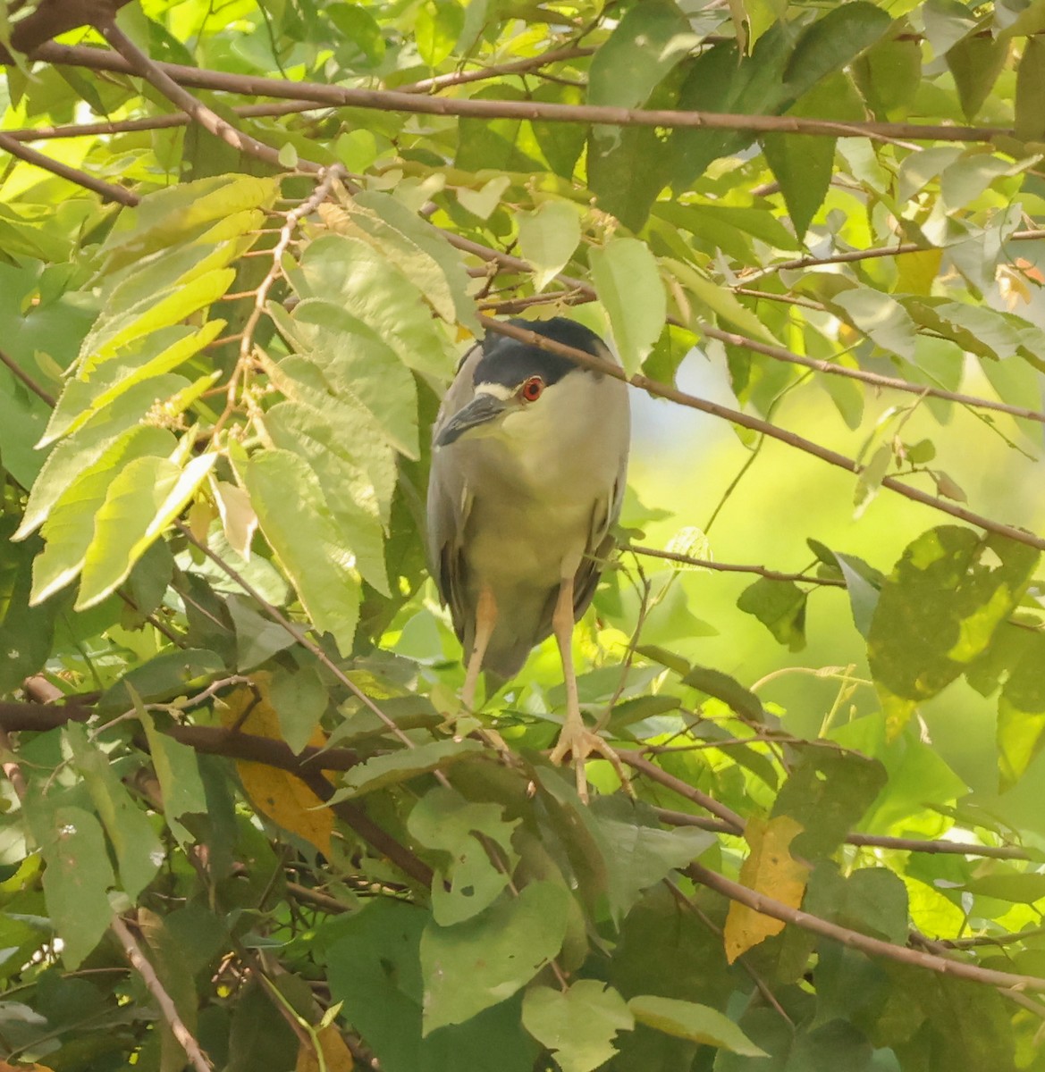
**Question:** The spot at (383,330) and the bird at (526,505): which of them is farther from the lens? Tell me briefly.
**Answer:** Farther: the bird at (526,505)

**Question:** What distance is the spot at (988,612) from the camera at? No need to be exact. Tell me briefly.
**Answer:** The depth is 51 inches.

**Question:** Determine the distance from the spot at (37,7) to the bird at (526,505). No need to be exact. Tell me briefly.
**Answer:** Straight line: 33 inches.

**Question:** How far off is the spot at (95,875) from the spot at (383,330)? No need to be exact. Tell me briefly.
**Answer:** Approximately 15 inches.

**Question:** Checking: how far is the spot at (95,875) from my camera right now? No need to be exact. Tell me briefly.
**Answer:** The spot at (95,875) sits about 45 inches away.

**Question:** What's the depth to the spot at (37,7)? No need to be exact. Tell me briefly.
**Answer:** Depth: 47 inches.

